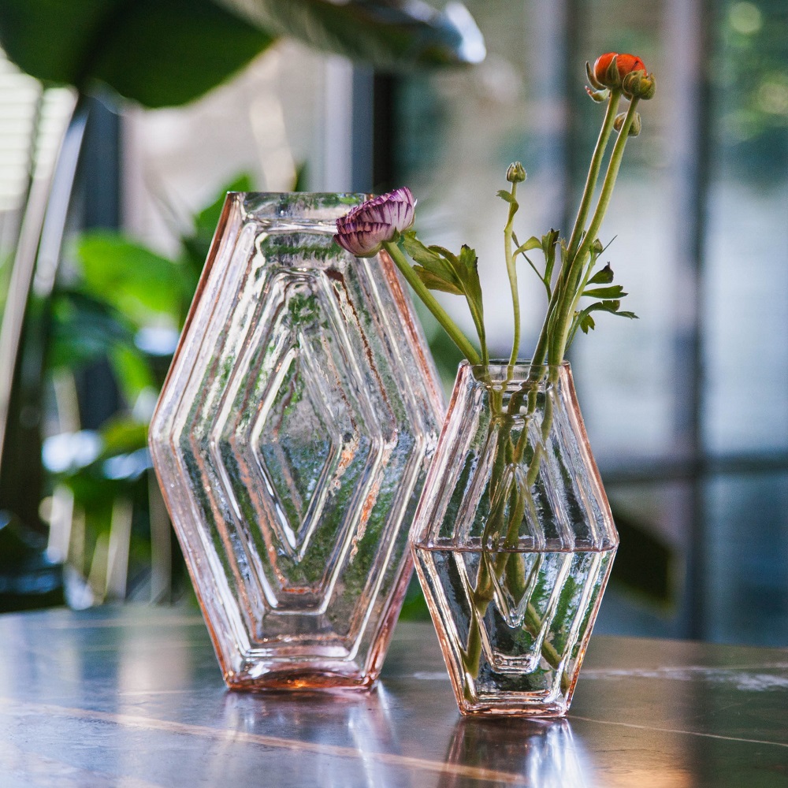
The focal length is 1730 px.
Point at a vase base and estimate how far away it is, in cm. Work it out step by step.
Position in the image: (300, 681)
Endpoints: (224, 681), (376, 681)
Span in pixels = 376 - 224 = 152 px
Real span ≈ 8.1 cm
Distance from the camera = focal length * real span / span in pixels = 1730 * 8.1 / 152 = 92.2 cm
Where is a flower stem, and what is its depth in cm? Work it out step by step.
Position in the image: (576, 237)
Endpoints: (540, 362), (616, 91)
Span in pixels = sqrt((616 - 540)^2 + (362 - 91)^2) = 281 px
Real span ≈ 13.9 cm
Distance from the camera = focal length * real span / span in pixels = 1730 * 13.9 / 281 = 85.6 cm
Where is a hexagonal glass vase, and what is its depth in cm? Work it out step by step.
Position in the image: (295, 445)
Endpoints: (291, 197), (299, 685)
Span in pixels = sqrt((299 - 291)^2 + (685 - 197)^2) = 488 px
Real span ≈ 26.0 cm
Distance from the camera = focal length * real span / span in pixels = 1730 * 26.0 / 488 = 92.2 cm
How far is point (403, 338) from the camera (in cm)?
93.1
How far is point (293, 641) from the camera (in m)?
0.925
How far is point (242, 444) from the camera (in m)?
0.914
